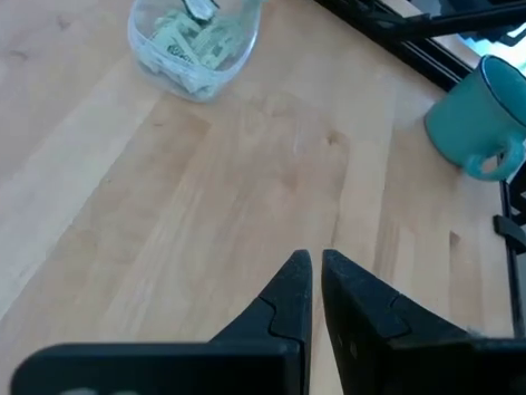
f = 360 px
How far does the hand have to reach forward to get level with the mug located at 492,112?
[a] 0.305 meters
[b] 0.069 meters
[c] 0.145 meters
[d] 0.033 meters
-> a
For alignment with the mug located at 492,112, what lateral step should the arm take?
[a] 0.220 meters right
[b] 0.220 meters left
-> a
